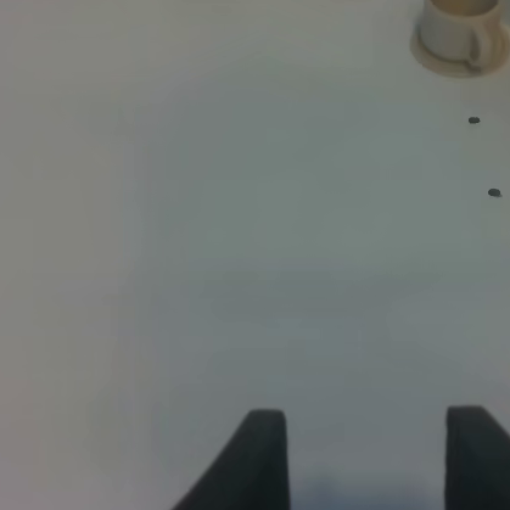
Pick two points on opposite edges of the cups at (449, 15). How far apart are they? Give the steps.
Actual size ≈ 4.9 cm
Edges: (422, 9), (498, 28)
Size in the image = √((498 − 422)² + (28 − 9)²) = 78 px
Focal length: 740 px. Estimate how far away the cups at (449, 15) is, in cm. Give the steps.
Distance = focal length × actual size / size in the image = 740 × 4.9 / 78 = 46.5 cm
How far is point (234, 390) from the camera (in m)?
0.347
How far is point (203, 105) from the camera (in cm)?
45.7
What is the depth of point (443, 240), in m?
0.397
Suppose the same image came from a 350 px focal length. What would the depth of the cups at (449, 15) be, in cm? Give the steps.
Distance = focal length × actual size / size in the image = 350 × 4.9 / 78 = 22.0 cm
